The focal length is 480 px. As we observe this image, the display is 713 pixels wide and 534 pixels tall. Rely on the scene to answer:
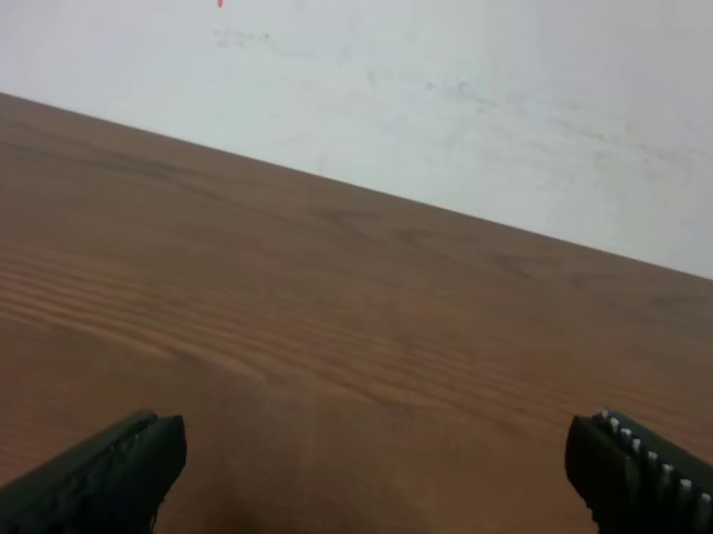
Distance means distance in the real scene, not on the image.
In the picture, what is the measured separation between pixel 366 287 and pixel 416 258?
0.09 metres

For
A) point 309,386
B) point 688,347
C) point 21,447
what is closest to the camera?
point 21,447

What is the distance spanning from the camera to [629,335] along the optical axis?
1.544 feet

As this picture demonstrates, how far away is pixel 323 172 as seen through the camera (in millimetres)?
614

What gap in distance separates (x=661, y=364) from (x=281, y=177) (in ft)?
1.49

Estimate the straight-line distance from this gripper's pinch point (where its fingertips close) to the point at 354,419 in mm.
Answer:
225

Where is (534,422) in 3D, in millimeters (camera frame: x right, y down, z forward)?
(129, 113, 343)

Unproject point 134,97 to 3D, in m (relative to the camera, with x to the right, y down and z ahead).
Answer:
(-0.265, -0.204, 0.588)

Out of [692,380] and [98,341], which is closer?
[98,341]

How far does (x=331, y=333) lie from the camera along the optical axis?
1.231 ft

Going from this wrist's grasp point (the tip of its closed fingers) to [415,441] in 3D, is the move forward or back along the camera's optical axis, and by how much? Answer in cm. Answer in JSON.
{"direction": "forward", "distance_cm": 21.0}

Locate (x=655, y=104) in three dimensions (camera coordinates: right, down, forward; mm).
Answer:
(344, -187, 534)

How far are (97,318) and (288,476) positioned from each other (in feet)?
0.57

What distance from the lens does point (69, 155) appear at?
514 mm

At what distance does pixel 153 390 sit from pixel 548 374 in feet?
0.97

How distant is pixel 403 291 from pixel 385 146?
22.3 cm

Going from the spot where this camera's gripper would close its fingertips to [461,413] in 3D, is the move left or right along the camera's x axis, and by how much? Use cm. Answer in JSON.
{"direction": "right", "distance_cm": 7.0}

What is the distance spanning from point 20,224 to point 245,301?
195mm

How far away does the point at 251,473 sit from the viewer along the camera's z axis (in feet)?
0.87

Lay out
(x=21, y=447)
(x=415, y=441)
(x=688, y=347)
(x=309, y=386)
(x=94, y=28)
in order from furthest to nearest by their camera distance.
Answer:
(x=94, y=28) → (x=688, y=347) → (x=309, y=386) → (x=415, y=441) → (x=21, y=447)

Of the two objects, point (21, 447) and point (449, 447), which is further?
point (449, 447)

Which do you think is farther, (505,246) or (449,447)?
(505,246)

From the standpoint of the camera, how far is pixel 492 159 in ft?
1.92

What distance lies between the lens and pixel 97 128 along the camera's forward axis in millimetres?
580

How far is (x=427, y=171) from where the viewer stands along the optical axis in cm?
60.1

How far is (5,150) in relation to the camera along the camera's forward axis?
0.49 metres

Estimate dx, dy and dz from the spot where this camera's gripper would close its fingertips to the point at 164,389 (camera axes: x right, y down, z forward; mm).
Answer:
(-120, 40, 202)
